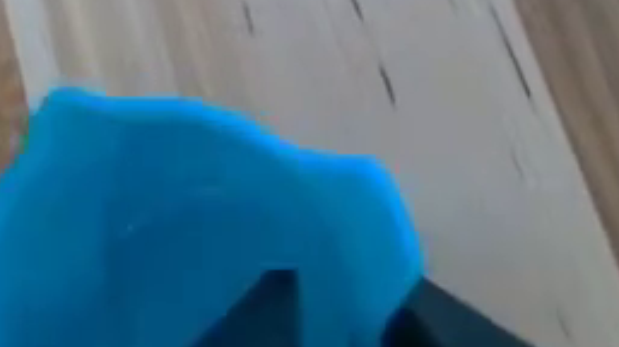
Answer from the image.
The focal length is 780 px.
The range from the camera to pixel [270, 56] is 13.6 centimetres.
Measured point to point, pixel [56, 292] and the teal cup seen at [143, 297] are 1.4 centimetres apart.
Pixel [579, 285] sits 12.1 centimetres from the camera.
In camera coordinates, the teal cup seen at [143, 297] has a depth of 12.7 centimetres.
